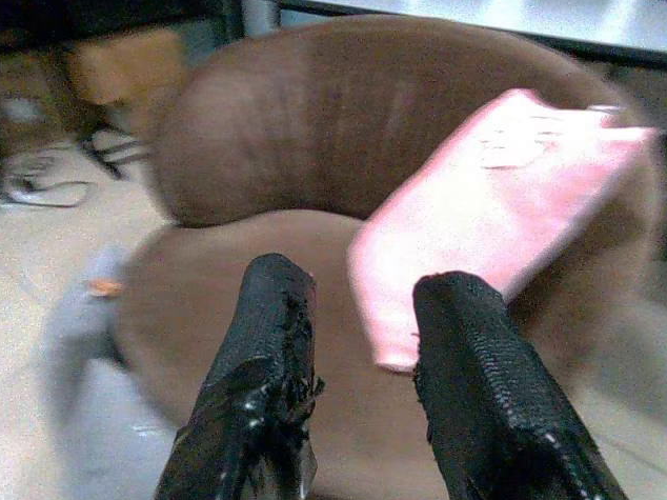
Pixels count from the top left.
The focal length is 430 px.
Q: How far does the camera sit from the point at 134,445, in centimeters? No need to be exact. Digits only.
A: 53
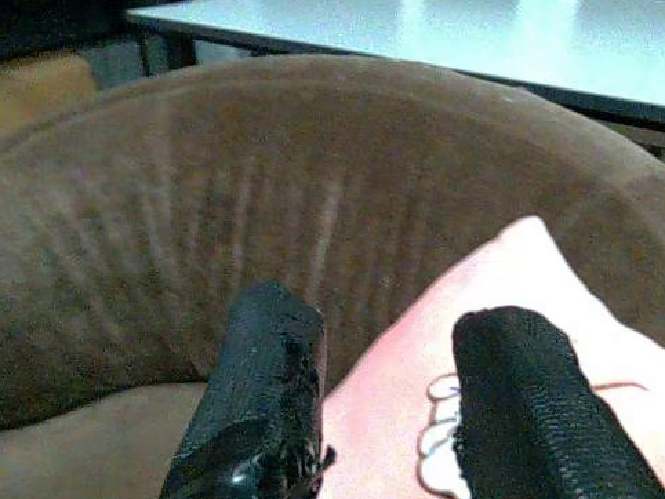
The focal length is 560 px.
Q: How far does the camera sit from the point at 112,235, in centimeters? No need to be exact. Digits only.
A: 62
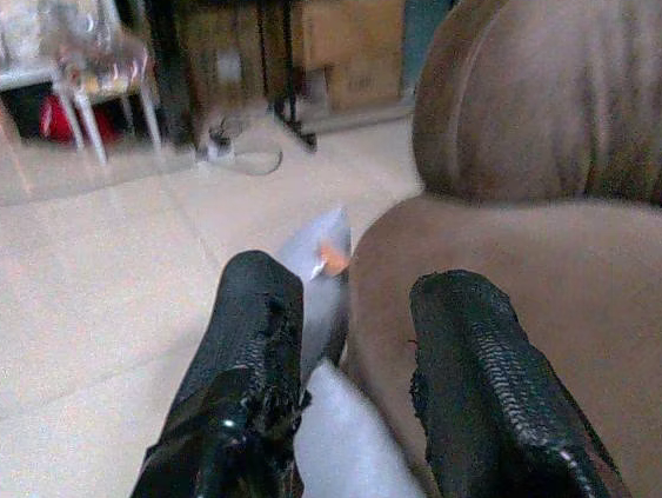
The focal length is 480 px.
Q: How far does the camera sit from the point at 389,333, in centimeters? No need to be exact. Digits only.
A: 45
